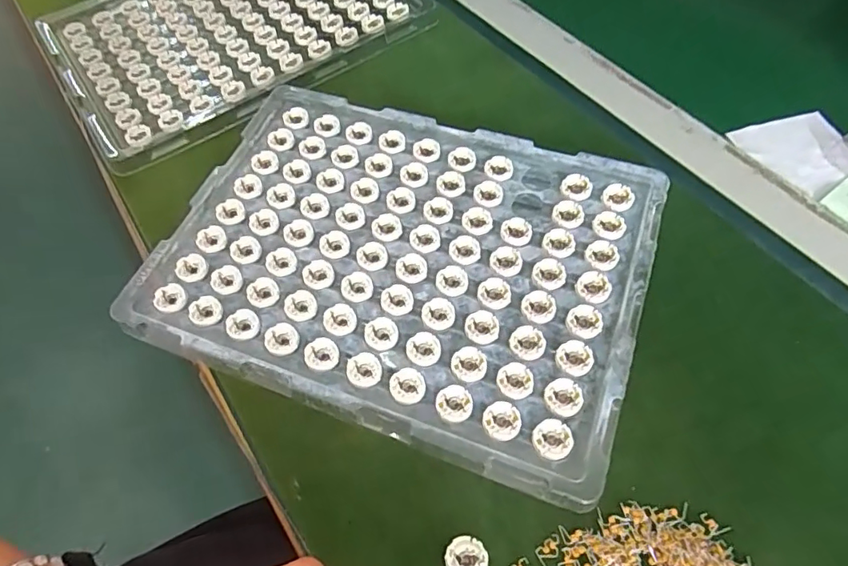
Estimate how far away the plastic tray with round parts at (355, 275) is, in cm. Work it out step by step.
Opposite edges: (127, 282), (625, 394)
Physical size ≈ 37.8 cm
Size in pixels = √((625 - 127)² + (394 - 282)²) = 510 px
Focal length ≈ 520 px
Depth = focal length · physical size / size in pixels = 520 · 37.8 / 510 = 38.5 cm
